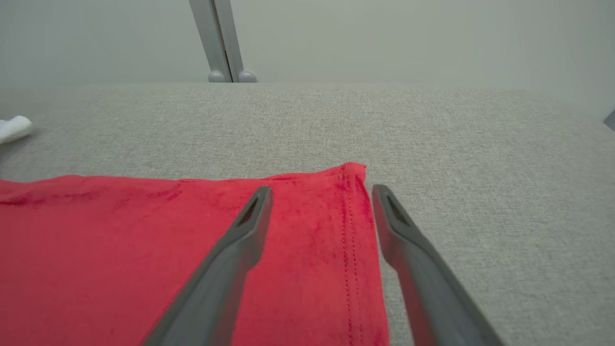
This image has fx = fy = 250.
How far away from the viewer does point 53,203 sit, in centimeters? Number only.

15.2

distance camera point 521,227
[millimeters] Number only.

151

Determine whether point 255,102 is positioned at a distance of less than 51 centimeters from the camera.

yes

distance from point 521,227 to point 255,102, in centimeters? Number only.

23.2

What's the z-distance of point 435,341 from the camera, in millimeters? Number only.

55

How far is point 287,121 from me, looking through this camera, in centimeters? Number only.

21.9

